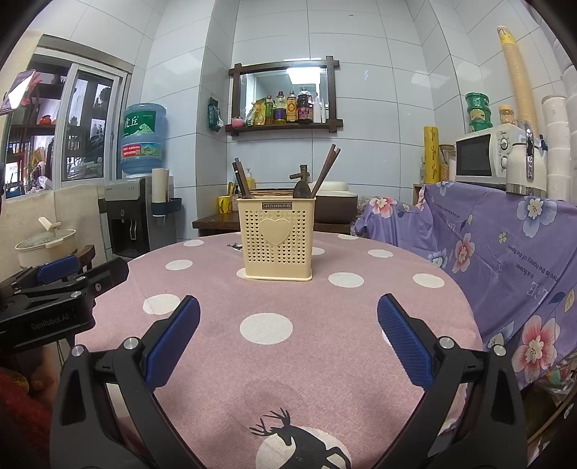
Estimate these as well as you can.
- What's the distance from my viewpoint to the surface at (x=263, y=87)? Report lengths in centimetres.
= 131.3
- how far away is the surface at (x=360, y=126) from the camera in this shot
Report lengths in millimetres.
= 1269
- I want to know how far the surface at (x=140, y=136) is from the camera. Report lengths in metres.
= 0.860
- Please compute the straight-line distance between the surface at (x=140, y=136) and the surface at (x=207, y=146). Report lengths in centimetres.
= 41.7
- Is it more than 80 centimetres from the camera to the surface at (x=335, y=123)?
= yes
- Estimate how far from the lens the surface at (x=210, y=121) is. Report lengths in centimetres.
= 111.9
